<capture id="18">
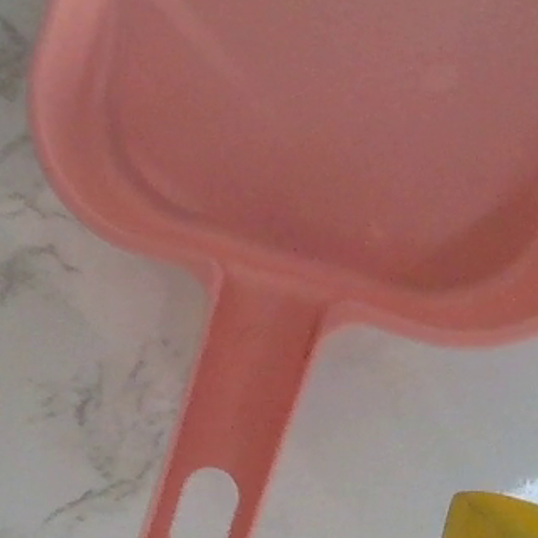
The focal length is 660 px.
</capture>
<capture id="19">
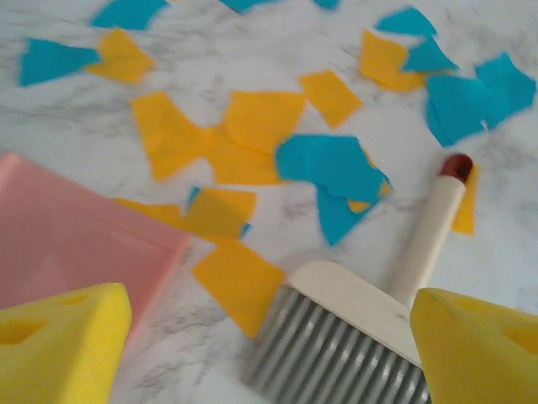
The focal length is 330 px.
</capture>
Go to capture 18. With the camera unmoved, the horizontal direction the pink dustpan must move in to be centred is left.
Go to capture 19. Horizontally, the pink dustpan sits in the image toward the left.
